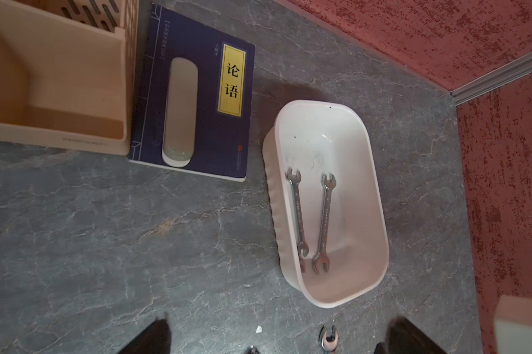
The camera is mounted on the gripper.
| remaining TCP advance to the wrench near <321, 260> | 20.8 cm. |
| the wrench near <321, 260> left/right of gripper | Right. |
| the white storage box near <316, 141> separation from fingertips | 32.3 cm. |
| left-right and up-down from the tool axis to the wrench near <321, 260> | 6.4 cm to the right and 14.4 cm down. |
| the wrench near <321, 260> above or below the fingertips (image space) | Above. |
